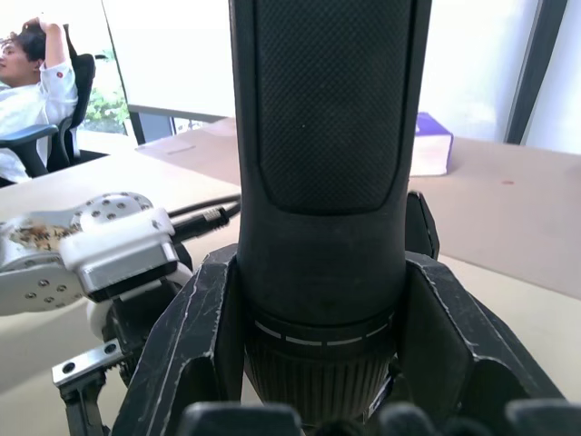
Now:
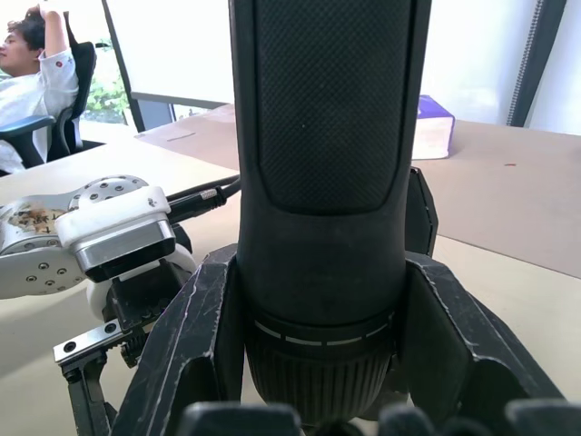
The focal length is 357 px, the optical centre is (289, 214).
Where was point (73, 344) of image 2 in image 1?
[72, 365]
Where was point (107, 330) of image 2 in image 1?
[107, 350]
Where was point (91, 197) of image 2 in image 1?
[93, 214]
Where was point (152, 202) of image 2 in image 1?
[156, 223]
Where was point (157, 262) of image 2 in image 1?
[158, 281]
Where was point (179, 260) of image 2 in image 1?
[180, 278]
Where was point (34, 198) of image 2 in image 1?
[36, 214]
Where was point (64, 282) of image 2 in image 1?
[64, 299]
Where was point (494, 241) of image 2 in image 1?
[493, 260]
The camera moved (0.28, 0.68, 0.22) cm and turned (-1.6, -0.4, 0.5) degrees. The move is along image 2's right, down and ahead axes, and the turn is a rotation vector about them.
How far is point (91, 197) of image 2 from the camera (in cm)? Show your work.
In image 1: (93, 214)
Lens distortion: small
With the camera's turn undone = (93, 214) rotated by (1.6, 0.4, -0.5) degrees = (96, 206)
Shift in y = 206 − 197 = 9 px, too small to triangulate
Depth by eye ≈ 23.6 cm
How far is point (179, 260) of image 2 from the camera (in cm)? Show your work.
In image 1: (180, 278)
Lens distortion: small
With the camera's turn undone = (180, 278) rotated by (1.6, 0.4, -0.5) degrees = (184, 269)
Shift in y = 269 − 260 = 9 px, too small to triangulate
Depth by eye ≈ 21.5 cm
